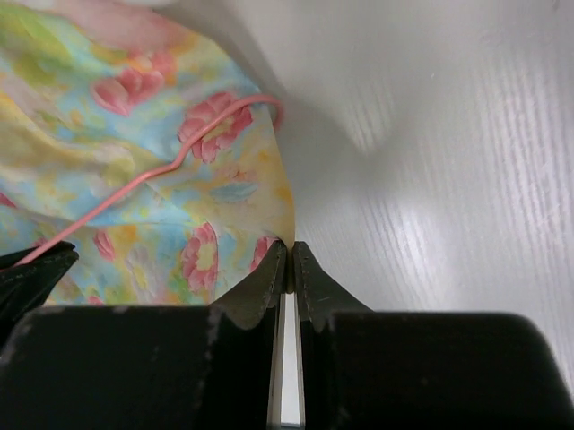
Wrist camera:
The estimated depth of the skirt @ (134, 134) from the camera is 233 mm.
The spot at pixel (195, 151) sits 220 mm from the camera.
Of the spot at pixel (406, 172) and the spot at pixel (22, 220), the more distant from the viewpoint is the spot at pixel (22, 220).
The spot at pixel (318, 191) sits 223 mm from the camera.
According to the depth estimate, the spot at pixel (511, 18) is 163 mm from the camera.
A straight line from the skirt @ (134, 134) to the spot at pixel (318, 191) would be 122 mm long.
